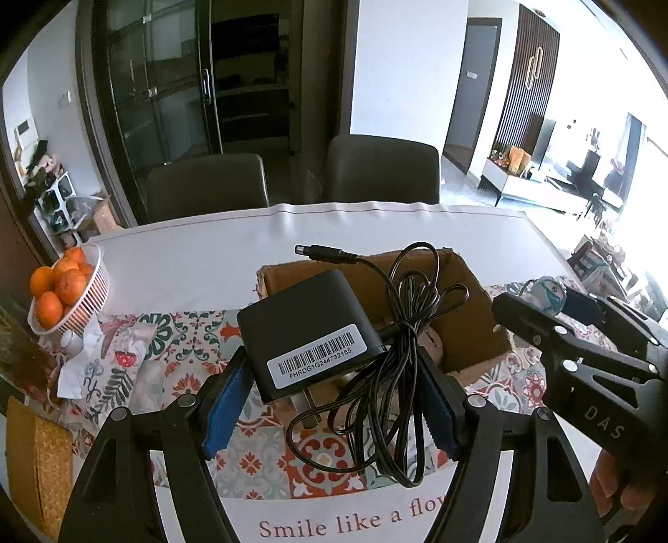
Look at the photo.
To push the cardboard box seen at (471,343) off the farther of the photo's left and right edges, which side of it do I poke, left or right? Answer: right
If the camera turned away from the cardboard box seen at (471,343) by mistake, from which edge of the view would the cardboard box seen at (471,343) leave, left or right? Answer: right
